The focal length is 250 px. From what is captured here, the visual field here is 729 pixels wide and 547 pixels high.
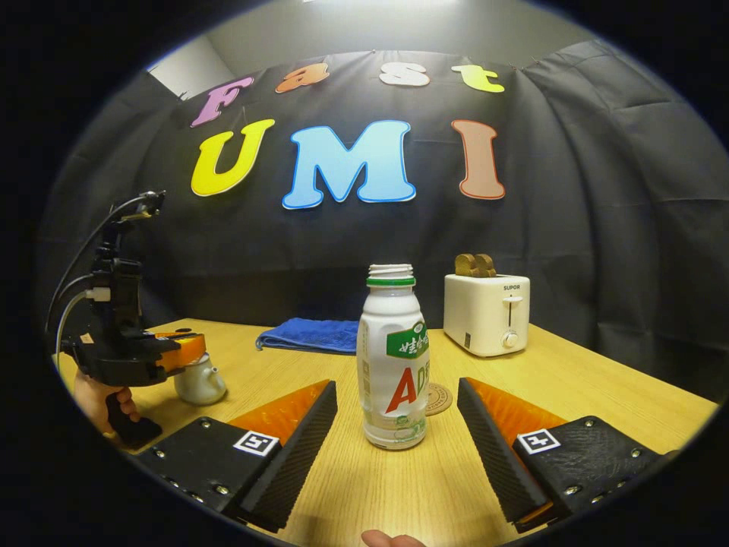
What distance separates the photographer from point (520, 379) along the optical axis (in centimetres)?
25.4

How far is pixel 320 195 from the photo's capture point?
0.535 m

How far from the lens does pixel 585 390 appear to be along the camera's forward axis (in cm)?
17.1

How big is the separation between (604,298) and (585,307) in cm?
6.4

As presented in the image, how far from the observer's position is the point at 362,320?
16.6 centimetres

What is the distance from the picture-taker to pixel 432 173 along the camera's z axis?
1.732 feet

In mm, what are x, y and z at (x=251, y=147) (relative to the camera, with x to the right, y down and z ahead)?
(-334, -401, 552)

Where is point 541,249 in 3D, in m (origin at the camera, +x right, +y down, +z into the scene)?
(0.454, -0.075, 0.507)

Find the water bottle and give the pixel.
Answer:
[393, 356]

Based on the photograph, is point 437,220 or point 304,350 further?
point 437,220

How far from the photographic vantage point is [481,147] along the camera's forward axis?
52.4 centimetres

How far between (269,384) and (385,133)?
2.135 ft

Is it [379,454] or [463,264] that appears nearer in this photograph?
[379,454]

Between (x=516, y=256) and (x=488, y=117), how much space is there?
0.491 metres

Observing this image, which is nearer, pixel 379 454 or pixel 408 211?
pixel 379 454

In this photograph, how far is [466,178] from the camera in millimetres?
533

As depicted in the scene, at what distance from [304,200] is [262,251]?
0.177m

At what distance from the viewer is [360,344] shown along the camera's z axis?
0.166 metres
